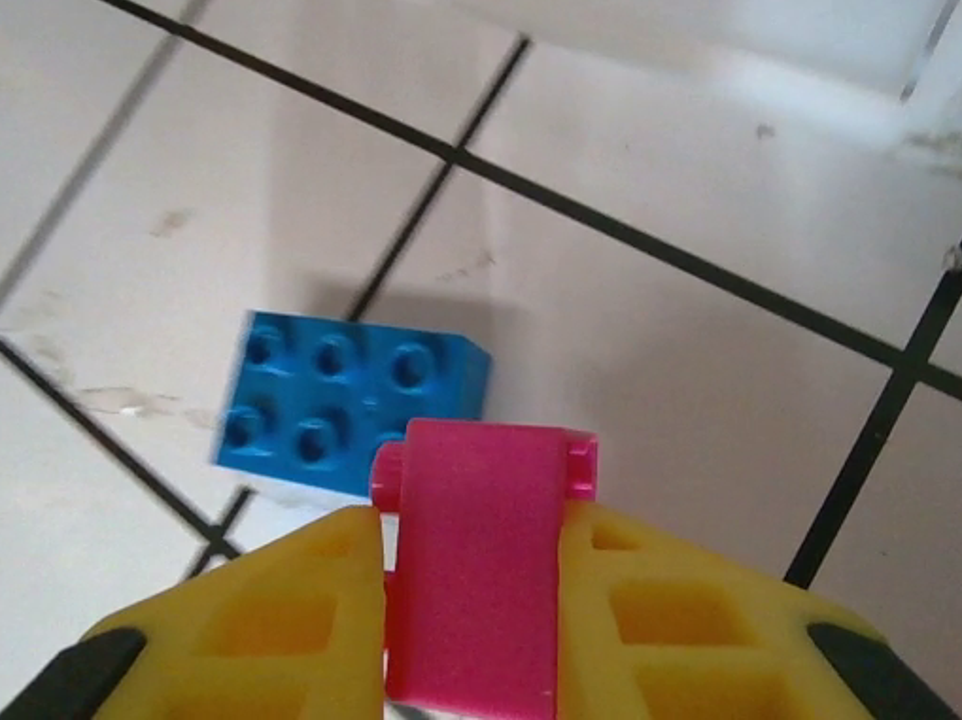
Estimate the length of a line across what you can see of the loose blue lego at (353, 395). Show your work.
Actual size ≈ 3.1 cm
Endpoints: (335, 491), (368, 324)
Size in pixels = √((368 - 335)² + (491 - 324)²) = 170 px
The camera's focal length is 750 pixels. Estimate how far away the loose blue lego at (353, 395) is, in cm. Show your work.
Depth = focal length · actual size / size in pixels = 750 · 3.1 / 170 = 13.7 cm
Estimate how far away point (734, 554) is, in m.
0.13
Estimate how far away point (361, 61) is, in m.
0.19
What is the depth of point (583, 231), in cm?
15.6
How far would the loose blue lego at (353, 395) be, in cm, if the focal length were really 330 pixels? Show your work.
Depth = focal length · actual size / size in pixels = 330 · 3.1 / 170 = 6.0 cm
